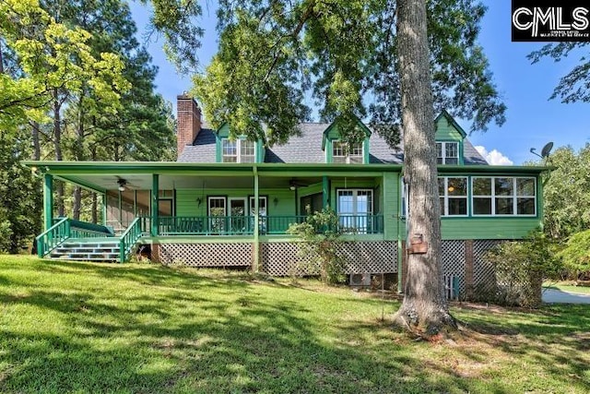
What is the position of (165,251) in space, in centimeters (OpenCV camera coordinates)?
(-441, 185, 1197)

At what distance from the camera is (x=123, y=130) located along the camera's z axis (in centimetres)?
2053

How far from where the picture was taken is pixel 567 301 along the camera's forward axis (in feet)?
46.8

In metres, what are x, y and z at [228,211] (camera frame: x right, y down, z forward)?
(-3.03, 0.67, 15.93)

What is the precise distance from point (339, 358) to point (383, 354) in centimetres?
64

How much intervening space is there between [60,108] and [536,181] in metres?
24.1

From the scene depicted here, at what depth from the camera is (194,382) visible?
377cm

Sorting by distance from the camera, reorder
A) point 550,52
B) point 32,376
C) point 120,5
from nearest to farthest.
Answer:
point 32,376 → point 550,52 → point 120,5

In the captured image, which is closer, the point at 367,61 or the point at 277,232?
the point at 367,61

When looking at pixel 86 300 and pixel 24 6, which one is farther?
pixel 24 6

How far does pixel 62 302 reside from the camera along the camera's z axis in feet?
20.2

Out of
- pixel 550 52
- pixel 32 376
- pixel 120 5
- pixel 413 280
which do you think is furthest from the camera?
pixel 120 5

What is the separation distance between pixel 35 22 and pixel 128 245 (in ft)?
24.7

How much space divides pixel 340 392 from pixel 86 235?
12488mm

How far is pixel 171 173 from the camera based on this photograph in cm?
1202

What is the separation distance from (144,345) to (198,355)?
82 cm

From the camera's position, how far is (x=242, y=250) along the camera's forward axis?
40.2ft

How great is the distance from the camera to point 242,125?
8.80 m

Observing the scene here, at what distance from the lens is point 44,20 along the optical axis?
8797 millimetres

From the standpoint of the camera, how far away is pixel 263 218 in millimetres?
13227

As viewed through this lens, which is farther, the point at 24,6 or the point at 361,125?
the point at 361,125

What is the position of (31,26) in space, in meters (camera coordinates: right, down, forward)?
(-8.68, -5.63, 11.59)

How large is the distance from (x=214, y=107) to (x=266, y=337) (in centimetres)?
602
